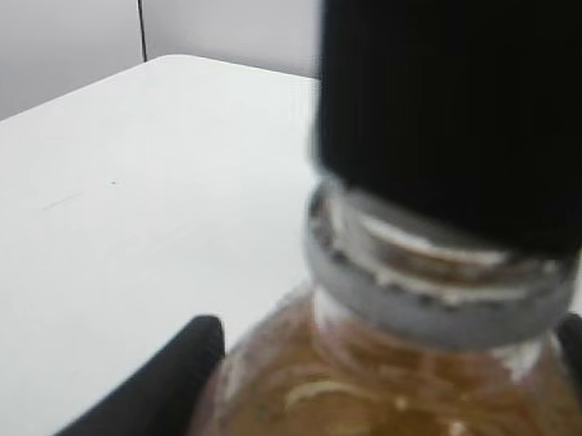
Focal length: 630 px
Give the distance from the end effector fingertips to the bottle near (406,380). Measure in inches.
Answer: The gap is 1.7 in.
